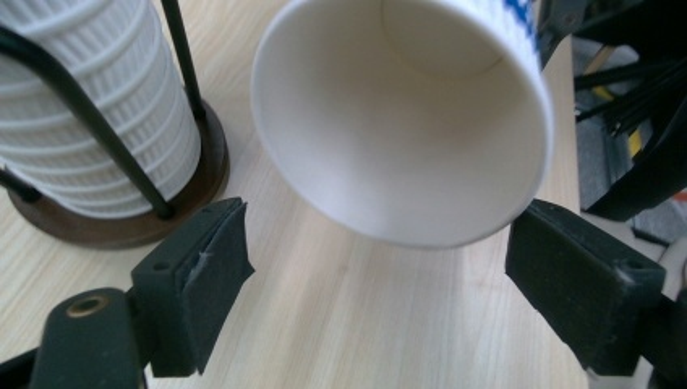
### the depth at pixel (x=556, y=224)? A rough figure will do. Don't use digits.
eight centimetres

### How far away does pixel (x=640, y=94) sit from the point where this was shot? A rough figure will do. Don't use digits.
one hundred eleven centimetres

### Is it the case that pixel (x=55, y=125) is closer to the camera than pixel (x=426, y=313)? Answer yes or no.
yes

